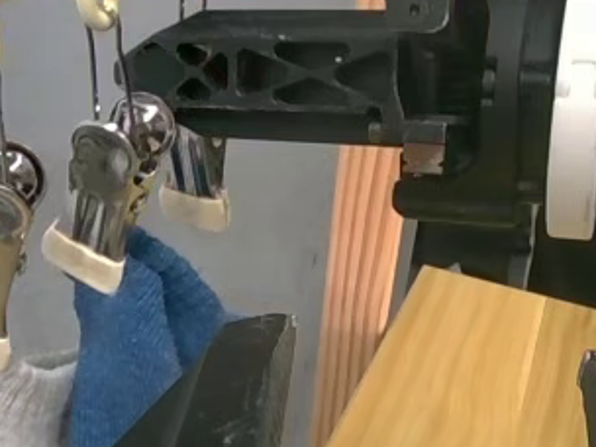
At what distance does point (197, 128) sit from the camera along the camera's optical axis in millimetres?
178

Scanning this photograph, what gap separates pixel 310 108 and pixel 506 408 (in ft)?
1.136

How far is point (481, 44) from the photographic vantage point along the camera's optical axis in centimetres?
15.3

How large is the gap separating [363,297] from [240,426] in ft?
1.473

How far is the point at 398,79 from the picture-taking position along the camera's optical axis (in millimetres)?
150

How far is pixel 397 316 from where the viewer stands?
0.556m

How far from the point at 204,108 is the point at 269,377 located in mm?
101

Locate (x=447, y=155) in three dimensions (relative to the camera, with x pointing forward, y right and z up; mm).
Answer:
(159, 31, 14)

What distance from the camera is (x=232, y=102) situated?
16.8 centimetres

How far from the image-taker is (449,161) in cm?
16.0

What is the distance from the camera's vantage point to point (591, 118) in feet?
0.473

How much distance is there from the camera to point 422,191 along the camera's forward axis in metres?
0.168

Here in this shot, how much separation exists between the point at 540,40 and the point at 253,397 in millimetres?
105

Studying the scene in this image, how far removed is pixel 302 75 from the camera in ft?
0.520

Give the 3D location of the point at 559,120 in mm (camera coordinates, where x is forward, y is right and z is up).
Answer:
(146, 50, 20)

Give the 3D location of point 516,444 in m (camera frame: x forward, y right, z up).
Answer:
(0.424, 0.126, -0.127)
